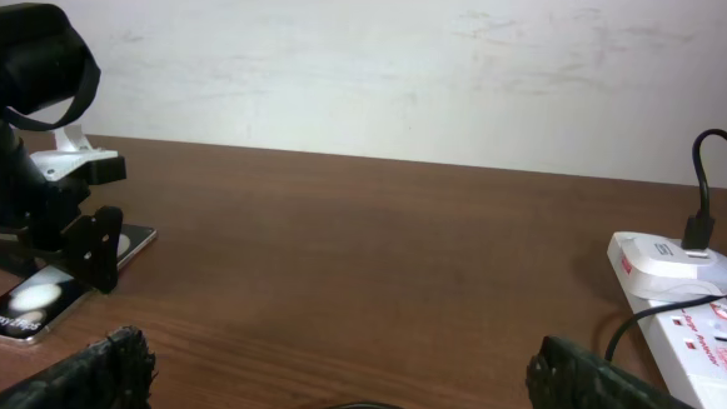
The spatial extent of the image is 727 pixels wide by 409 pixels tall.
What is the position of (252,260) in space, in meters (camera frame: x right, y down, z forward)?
(-0.113, 0.057, 0.406)

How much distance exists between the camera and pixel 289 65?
59.9cm

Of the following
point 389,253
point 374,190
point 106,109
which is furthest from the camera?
point 106,109

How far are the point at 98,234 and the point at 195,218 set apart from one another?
0.16m

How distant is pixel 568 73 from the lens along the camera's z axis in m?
0.53

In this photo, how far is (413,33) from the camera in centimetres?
54.4

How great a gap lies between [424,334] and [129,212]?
389 millimetres

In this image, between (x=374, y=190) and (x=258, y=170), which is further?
(x=258, y=170)

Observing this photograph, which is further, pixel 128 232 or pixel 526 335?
pixel 128 232

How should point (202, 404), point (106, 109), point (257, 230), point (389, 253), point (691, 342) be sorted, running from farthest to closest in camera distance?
point (106, 109) → point (257, 230) → point (389, 253) → point (691, 342) → point (202, 404)

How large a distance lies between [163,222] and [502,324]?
383mm

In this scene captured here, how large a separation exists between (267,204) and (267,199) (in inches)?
0.60

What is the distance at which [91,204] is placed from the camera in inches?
19.86

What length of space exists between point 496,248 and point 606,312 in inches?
4.48

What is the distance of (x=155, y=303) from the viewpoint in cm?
35.1

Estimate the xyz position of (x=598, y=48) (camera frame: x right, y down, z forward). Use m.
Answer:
(0.290, -0.193, 0.510)

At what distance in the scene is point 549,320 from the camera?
341 mm

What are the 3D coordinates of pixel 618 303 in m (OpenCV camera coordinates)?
(0.221, 0.086, 0.360)

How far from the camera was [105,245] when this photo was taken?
33.7cm

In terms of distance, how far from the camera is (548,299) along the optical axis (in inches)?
14.26

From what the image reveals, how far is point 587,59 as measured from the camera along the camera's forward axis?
0.52m

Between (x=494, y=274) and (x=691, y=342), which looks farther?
(x=494, y=274)

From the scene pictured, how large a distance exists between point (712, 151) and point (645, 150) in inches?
2.98
